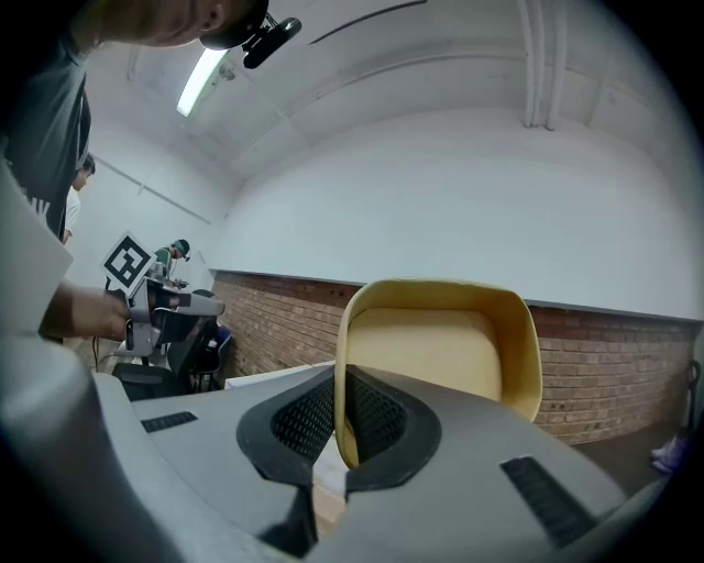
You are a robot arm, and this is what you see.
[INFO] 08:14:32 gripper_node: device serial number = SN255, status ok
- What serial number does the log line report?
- The log line reports the serial number SN255.
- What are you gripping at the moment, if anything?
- You are gripping a yellow, rounded-corner container by its edge.
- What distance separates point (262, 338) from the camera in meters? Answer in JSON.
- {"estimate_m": 1.31}
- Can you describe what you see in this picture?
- A fisheye view shows gripper jaws with a yellow container in a white-walled room with brick along the lower wall, with people and equipment off to the left.
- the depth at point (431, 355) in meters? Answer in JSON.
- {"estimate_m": 0.13}
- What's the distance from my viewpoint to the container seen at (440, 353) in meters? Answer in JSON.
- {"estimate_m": 0.13}
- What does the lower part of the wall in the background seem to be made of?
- Reddish-brown brick
